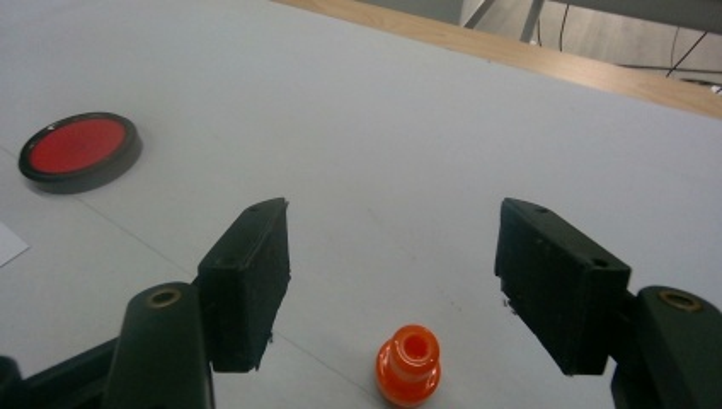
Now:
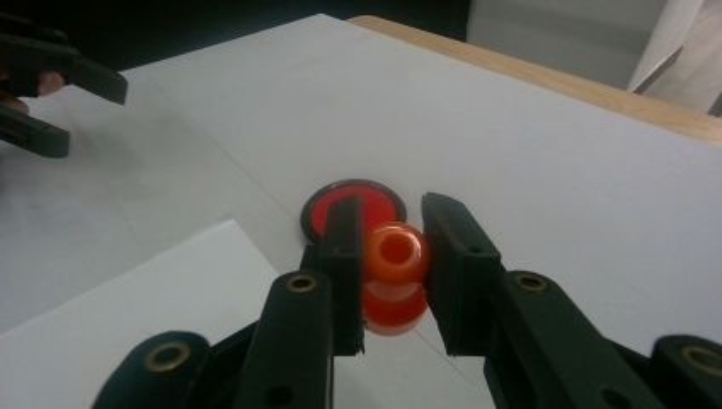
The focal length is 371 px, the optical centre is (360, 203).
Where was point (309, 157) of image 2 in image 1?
[51, 102]
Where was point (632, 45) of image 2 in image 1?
out of view
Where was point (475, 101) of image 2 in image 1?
[242, 30]
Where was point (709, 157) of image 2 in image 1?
[425, 56]
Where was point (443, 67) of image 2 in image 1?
[218, 0]
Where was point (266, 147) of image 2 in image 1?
out of view
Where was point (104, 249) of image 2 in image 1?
out of view
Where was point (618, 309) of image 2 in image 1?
[315, 182]
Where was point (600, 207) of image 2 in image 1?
[326, 106]
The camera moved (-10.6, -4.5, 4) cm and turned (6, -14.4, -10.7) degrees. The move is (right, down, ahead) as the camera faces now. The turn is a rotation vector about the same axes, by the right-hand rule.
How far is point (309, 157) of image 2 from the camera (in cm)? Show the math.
Same point in image 1: (51, 102)
Lens distortion: small
Corrected for the turn = (51, 102) rotated by (-6, 14.4, 10.7) degrees = (205, 116)
Disparity in x = 205 - 309 = -104 px
Pixels from centre = 205 - 360 = -155 px
Depth = (focal length × move right - pixels from centre × move ahead) / disparity = (371 × (-10.6) - (-155) × 4) / (-104) = (-3932.6 - (-620)) / (-104) = -3312.6 / (-104) = 31.9 cm
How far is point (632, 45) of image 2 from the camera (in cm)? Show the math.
Same point in image 1: out of view, so can't triangulate
Depth by eye ≈ 132.3 cm
